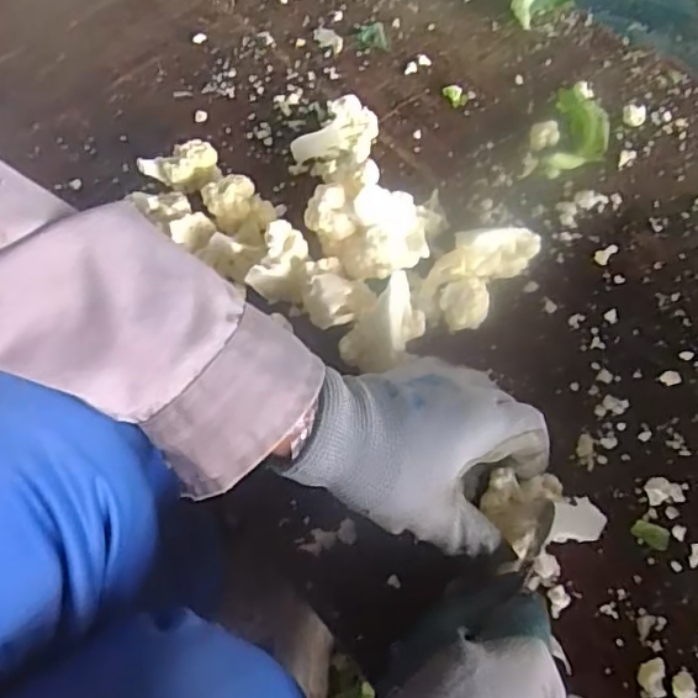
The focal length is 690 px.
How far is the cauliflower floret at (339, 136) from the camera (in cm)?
51.6
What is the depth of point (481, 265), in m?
0.43
